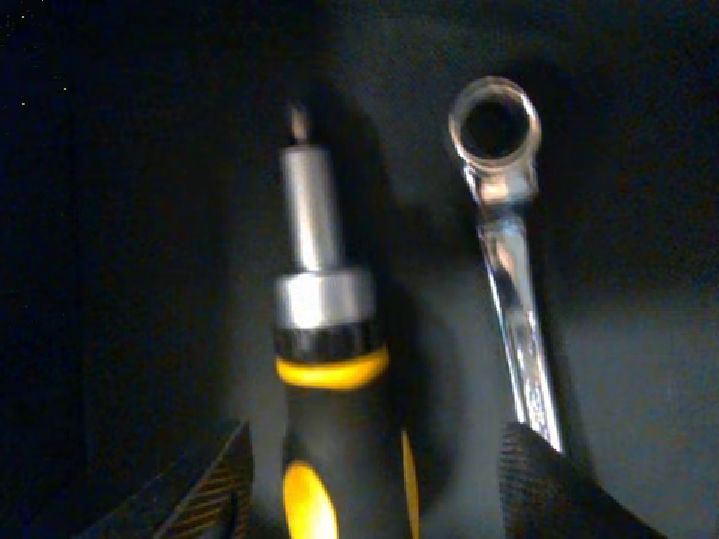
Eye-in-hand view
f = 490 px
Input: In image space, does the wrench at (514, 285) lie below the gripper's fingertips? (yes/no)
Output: No.
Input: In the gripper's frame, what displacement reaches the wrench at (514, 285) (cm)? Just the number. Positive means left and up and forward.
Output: -3.3, 2.0, 3.0
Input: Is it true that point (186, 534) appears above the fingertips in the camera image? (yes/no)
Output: No.
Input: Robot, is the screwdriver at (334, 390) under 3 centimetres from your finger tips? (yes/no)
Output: Yes.
